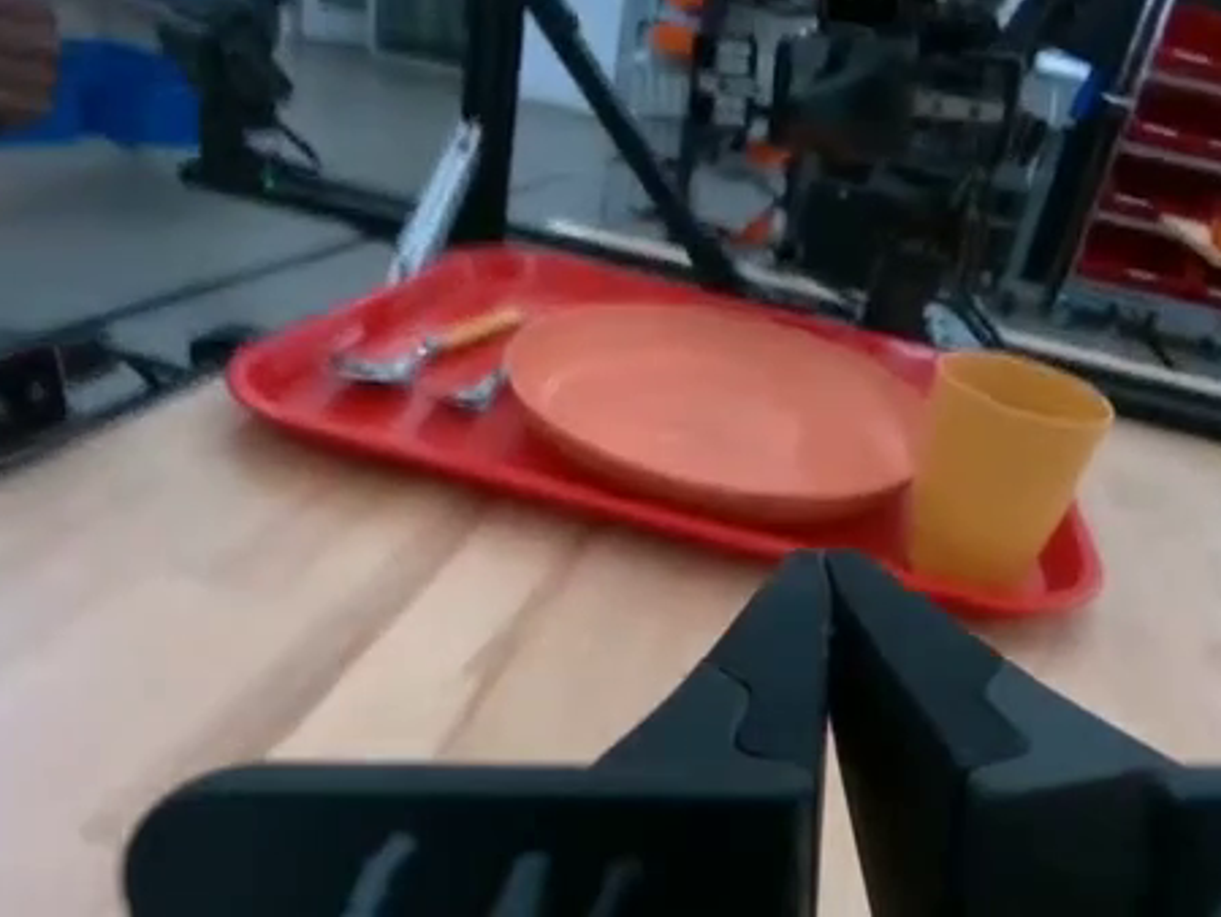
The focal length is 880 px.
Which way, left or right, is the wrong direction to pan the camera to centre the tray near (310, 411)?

right

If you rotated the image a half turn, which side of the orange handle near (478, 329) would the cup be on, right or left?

left

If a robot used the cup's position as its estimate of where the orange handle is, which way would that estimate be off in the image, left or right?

right

